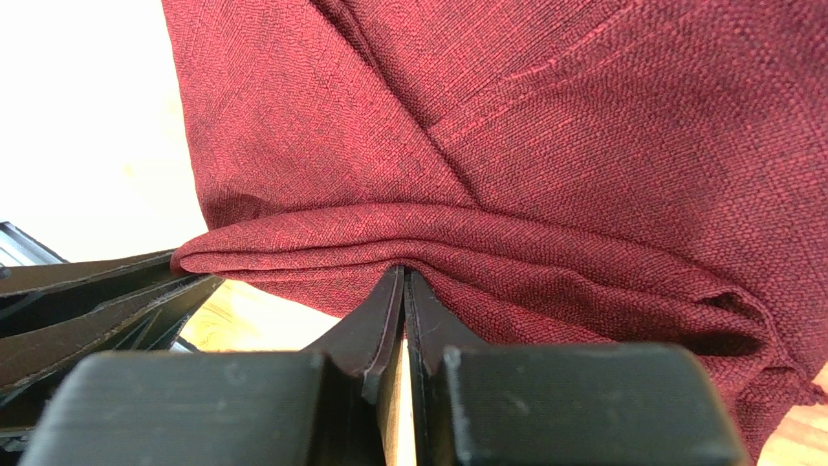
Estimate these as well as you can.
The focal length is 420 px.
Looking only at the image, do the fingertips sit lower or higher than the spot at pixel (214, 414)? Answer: In the image, the fingertips appear higher than the spot at pixel (214, 414).
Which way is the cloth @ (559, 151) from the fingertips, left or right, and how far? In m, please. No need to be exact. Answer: Around 0.04 meters to the right.
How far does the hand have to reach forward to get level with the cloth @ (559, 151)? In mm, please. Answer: Around 8 millimeters to go.
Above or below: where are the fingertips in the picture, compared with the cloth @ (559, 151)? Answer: In the picture, the fingertips are below the cloth @ (559, 151).
